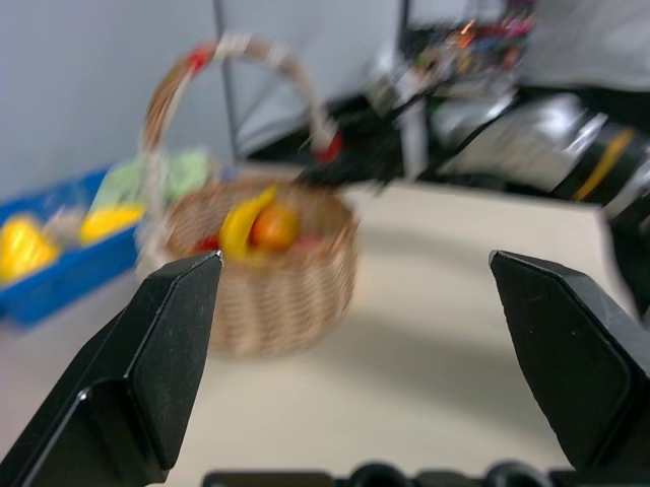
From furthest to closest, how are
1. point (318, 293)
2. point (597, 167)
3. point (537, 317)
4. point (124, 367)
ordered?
point (318, 293) → point (597, 167) → point (537, 317) → point (124, 367)

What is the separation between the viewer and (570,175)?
0.932 feet

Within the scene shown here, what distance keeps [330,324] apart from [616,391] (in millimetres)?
340

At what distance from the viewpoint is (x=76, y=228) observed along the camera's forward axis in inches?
21.24

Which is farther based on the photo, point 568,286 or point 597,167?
point 597,167

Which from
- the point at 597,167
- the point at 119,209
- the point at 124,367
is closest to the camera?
the point at 124,367

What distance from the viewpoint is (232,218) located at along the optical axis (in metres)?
0.412

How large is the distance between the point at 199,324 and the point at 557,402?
0.244ft

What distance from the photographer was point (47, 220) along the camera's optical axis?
53.3cm

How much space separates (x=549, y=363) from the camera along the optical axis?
0.080 m

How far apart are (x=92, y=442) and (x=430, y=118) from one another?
319mm

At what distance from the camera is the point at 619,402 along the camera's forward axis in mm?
61

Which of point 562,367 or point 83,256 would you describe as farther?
point 83,256

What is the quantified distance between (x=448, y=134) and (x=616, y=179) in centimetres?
12.0

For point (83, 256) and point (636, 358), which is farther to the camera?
point (83, 256)

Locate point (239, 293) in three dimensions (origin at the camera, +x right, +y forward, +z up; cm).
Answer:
(-7.0, 33.3, -4.1)

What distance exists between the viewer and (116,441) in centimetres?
6.1

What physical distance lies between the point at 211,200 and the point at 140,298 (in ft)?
1.303

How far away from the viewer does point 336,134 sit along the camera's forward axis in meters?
0.371

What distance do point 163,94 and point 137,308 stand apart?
24.1cm

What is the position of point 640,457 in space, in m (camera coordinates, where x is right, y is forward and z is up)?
(0.048, 0.060, -0.032)

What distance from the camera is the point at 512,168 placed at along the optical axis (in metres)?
0.303

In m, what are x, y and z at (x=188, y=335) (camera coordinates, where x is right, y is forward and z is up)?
(-0.027, 0.080, -0.018)
